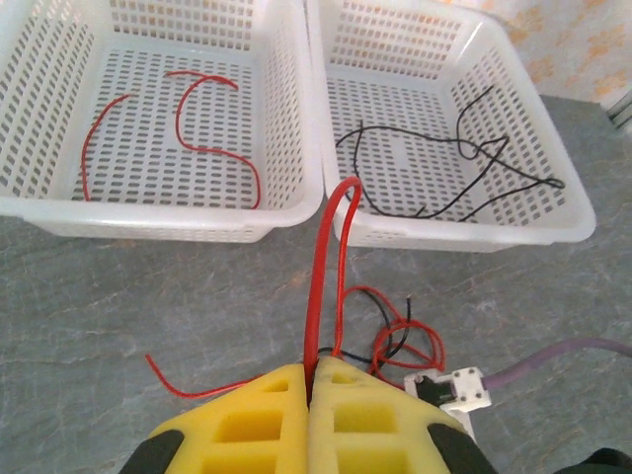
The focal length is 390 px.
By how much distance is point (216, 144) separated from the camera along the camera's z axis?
1.411ft

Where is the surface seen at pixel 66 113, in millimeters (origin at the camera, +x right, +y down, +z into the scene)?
(-246, -126, 387)

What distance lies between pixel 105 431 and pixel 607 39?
2.581 feet

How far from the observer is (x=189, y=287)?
35.3 centimetres

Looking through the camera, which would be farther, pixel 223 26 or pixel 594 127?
pixel 594 127

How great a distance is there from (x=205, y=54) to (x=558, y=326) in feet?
1.737

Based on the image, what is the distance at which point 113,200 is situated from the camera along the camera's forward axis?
37.2cm

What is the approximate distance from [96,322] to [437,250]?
339 mm

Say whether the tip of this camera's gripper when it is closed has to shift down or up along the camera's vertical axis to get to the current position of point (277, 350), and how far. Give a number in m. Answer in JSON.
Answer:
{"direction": "down", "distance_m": 0.065}

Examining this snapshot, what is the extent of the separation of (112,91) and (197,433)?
0.469m

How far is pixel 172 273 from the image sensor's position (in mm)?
356

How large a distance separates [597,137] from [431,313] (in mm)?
471

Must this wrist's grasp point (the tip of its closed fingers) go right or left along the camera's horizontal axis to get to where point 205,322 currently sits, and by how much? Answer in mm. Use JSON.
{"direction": "left", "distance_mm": 94}

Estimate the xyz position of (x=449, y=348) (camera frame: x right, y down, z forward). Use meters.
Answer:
(0.137, 0.109, 0.382)

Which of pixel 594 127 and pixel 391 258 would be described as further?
pixel 594 127

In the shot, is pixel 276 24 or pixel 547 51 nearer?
pixel 276 24

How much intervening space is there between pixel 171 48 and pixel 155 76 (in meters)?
0.052

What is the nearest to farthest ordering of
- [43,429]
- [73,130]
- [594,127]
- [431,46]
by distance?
[43,429] → [73,130] → [431,46] → [594,127]

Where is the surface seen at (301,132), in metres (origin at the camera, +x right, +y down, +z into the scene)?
(-0.008, -0.092, 0.342)

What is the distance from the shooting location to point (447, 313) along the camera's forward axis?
0.400 meters

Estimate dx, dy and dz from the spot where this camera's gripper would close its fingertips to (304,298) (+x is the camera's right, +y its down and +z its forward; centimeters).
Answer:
(-0.8, 2.4, 27.9)

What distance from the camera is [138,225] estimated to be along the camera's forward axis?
0.856ft

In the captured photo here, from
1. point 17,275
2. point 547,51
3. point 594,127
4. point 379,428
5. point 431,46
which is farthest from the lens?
point 594,127

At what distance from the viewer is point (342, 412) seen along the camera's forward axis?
6.9 cm

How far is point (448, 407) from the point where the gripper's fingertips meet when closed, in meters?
0.179

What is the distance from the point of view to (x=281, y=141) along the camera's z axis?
386 millimetres

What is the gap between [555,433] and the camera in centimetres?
36.3
